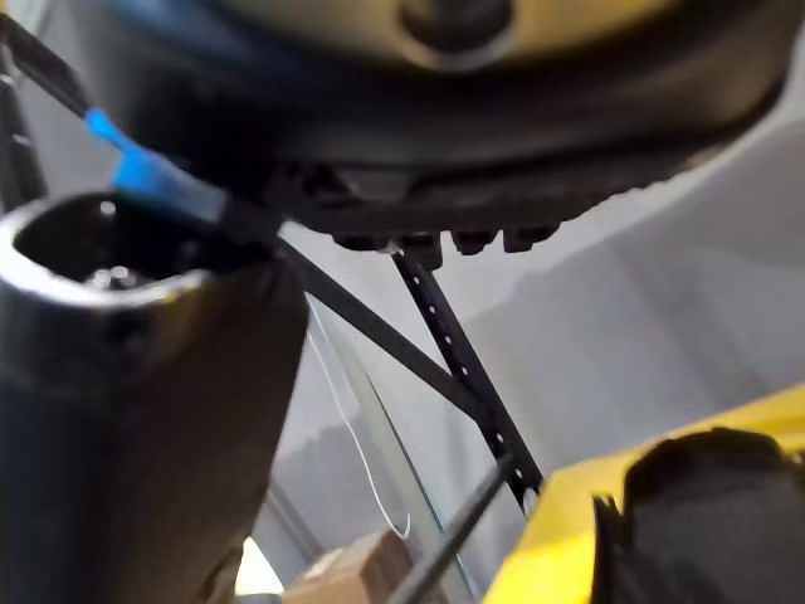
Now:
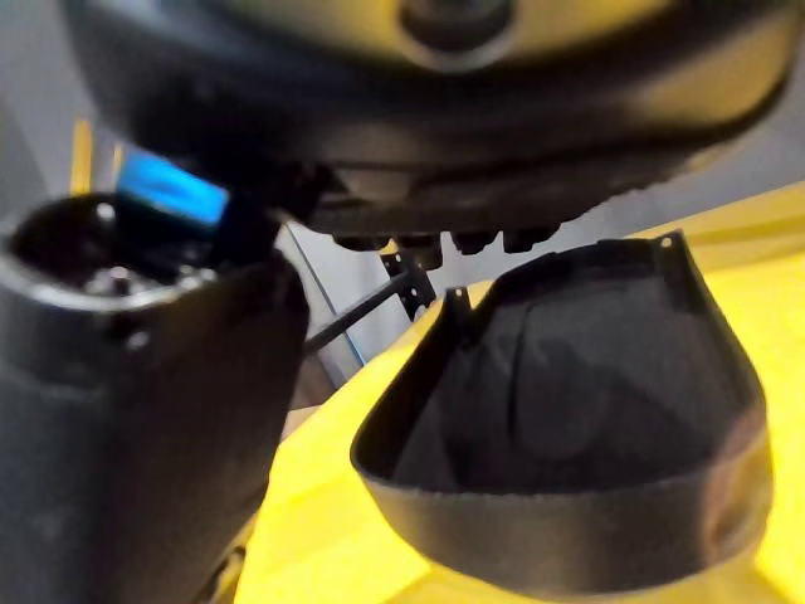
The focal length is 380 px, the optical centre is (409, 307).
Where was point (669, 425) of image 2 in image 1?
out of view
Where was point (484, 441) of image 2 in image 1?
out of view
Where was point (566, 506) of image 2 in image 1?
out of view
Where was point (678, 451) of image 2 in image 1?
out of view
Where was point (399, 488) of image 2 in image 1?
out of view
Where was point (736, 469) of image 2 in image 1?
out of view
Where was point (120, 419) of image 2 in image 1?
on the gripper
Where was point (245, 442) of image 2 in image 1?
on the gripper
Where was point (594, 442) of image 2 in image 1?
out of view
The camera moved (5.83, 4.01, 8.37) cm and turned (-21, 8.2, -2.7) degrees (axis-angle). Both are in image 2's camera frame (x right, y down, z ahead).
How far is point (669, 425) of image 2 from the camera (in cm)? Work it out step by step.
Match in image 1: out of view, so can't triangulate
Estimated depth ~ 14.8 cm
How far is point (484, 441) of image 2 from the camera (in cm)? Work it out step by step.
Match in image 1: out of view, so can't triangulate
Estimated depth ~ 18.2 cm
